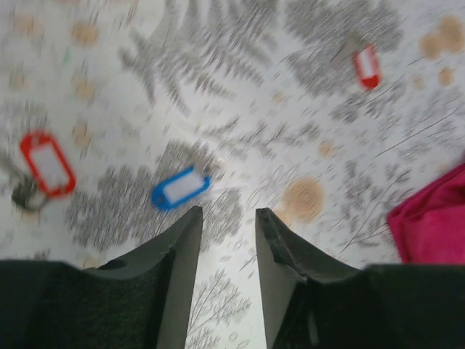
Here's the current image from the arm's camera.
The span of the blue key tag at (180, 188) from edge to edge is 2.3 centimeters.
In the real world, the longest dimension of the blue key tag at (180, 188) is about 4.3 centimeters.
The distance between the lens and the red key tag at (47, 163) is 19.6 centimeters.
